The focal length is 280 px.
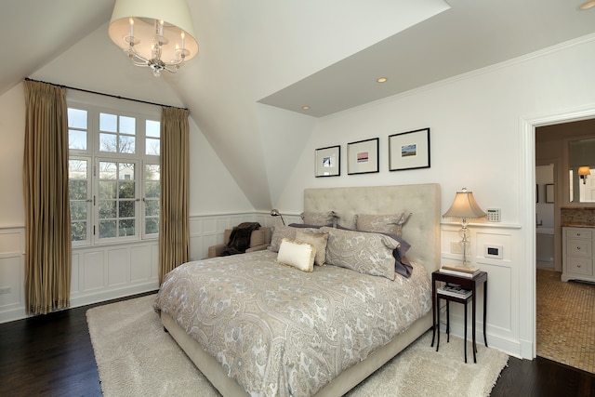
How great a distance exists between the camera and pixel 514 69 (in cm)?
243

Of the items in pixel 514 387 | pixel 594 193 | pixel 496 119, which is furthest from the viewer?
pixel 594 193

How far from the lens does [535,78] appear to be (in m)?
2.33

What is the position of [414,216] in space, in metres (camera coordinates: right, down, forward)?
(1.21, 0.18, 2.95)

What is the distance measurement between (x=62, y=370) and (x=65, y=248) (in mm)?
1664

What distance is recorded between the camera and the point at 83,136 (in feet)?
11.8

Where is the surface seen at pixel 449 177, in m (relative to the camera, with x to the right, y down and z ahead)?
(1.52, -0.21, 2.84)

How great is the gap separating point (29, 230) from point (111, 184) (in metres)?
0.97

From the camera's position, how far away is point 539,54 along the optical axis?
229 cm

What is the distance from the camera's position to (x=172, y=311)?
2.43 metres

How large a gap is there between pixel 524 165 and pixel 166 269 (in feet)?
14.6

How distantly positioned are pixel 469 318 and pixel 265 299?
6.88 ft

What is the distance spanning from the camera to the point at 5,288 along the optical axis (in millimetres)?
3119

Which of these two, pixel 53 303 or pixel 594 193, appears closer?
pixel 53 303

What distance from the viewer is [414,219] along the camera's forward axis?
2.95 m

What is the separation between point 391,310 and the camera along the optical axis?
2.17 m

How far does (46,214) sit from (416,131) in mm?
4244

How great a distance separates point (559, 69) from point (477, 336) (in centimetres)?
236

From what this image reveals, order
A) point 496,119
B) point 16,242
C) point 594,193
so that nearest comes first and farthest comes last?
point 496,119, point 16,242, point 594,193

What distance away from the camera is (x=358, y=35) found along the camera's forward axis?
213cm

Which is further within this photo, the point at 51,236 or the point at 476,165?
the point at 51,236

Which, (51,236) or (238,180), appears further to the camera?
(238,180)

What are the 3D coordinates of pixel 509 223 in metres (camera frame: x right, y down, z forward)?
(1.85, 0.22, 2.47)
